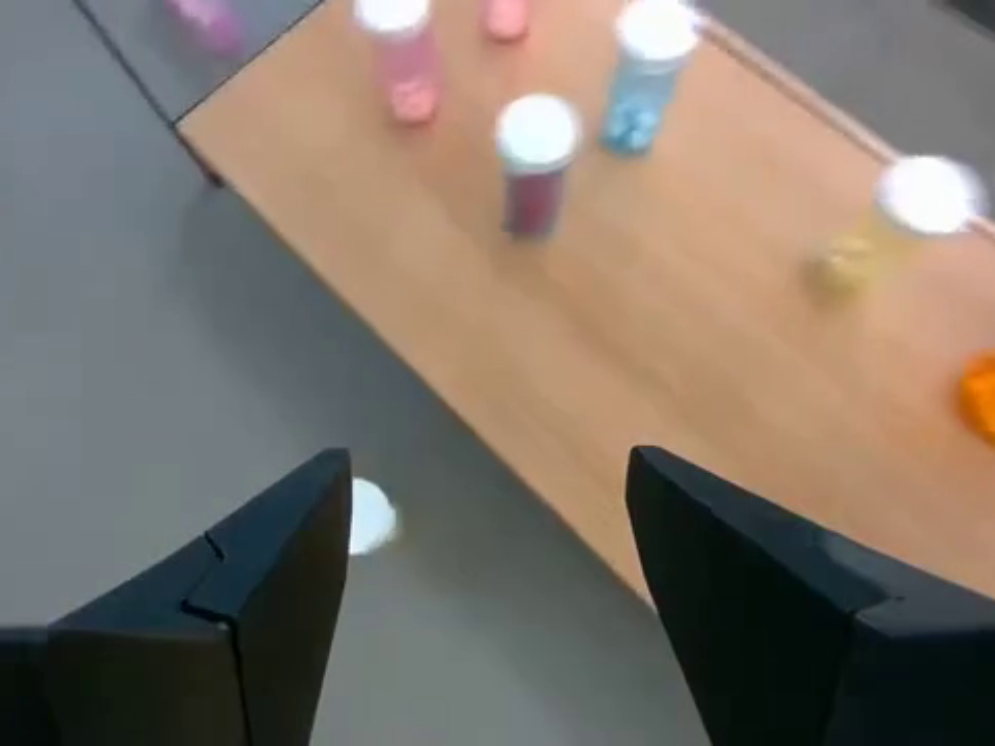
If a robot told to pick up whichever of the pale yellow bottle at (931, 189) or the white cap at (539, 121) is on the left grabbed the wrong one, which did it grab?
A: the pale yellow bottle B: the white cap
=> A
Which of the white cap at (539, 121) or the pale yellow bottle at (931, 189) would a right-to-left scan of the image pass over first?
A: the pale yellow bottle B: the white cap
=> A
